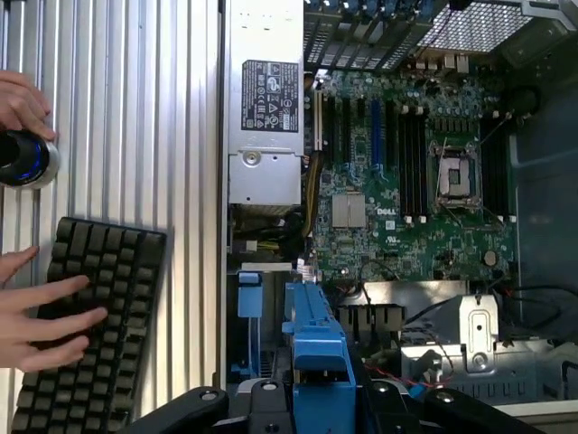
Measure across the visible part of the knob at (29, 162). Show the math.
True span ≈ 6.6 cm
Edges: (29, 131), (29, 188)
Span in the image = 188 − 131 = 57 px
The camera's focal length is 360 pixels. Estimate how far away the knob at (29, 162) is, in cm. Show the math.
Depth = focal length × true span ÷ span in the image = 360 × 6.6 ÷ 57 = 41.7 cm
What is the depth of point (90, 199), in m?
0.440
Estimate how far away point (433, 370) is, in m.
0.393
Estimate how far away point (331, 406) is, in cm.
10.0
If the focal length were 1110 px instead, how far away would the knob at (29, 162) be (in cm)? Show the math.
Depth = focal length × true span ÷ span in the image = 1110 × 6.6 ÷ 57 = 128.5 cm
